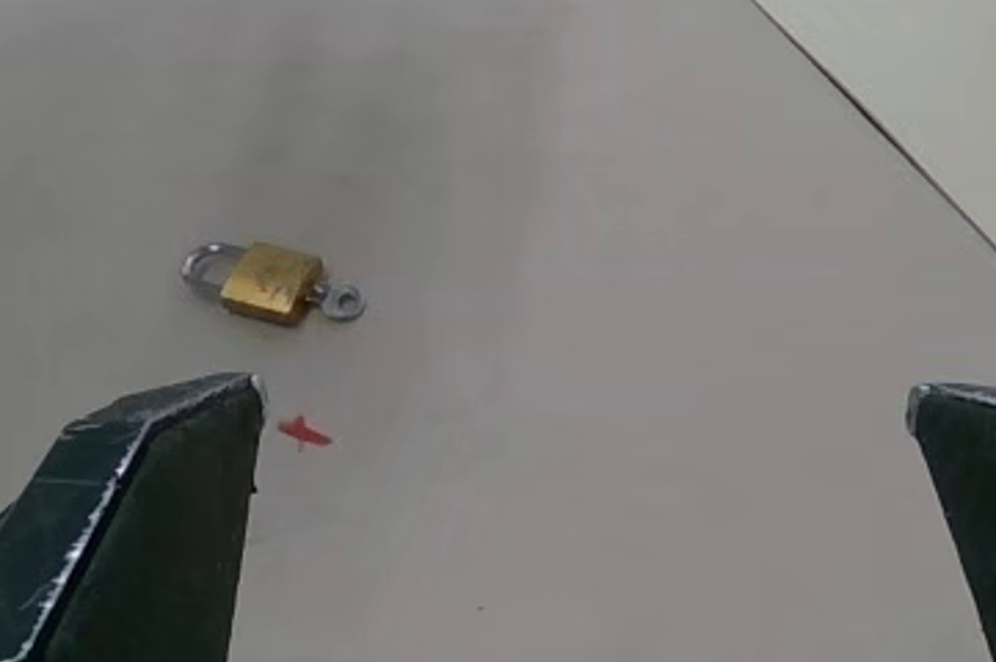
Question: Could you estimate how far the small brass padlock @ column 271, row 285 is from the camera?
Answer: approximately 31.2cm

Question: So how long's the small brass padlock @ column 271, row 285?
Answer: approximately 5.7cm

